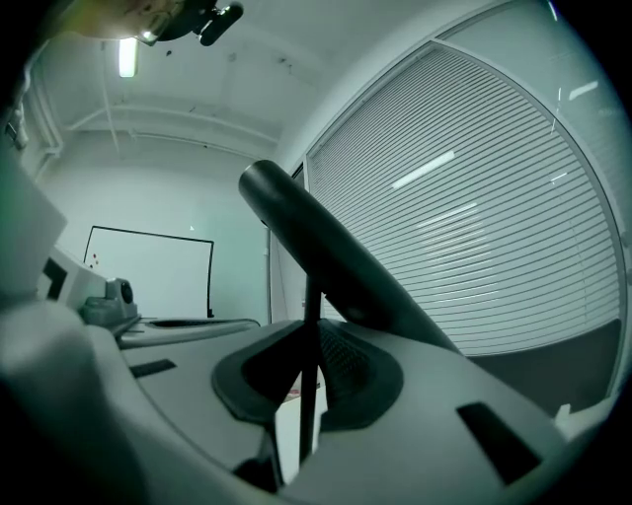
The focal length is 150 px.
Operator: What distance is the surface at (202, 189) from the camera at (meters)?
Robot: 1.534
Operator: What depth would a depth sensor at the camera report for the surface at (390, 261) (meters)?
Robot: 0.551
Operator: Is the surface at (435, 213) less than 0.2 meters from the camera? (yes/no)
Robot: No.
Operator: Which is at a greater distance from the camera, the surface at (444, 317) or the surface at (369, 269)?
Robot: surface at (444, 317)
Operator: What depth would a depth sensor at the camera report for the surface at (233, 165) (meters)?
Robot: 1.885
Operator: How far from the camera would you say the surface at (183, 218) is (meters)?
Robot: 1.323
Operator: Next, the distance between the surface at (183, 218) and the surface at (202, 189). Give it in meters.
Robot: 0.458
